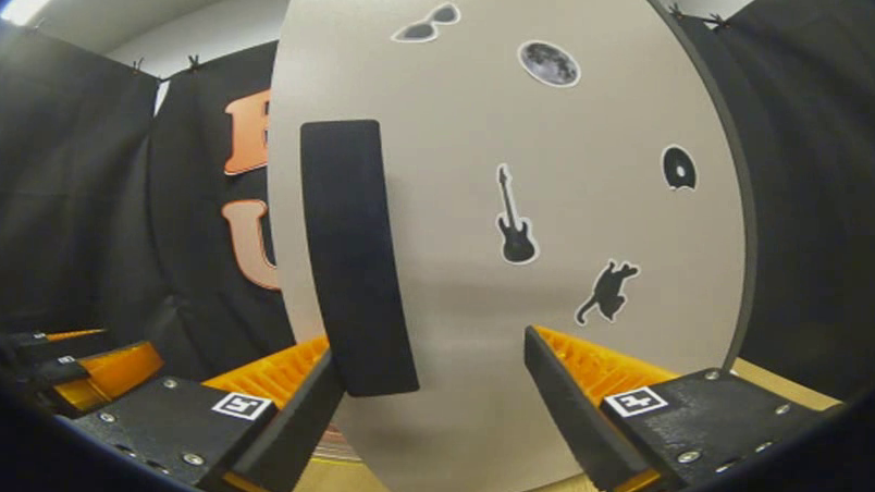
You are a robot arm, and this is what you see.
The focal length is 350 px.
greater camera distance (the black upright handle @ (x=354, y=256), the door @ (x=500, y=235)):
door
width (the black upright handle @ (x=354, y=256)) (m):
0.03
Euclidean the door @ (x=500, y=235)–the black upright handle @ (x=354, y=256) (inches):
3
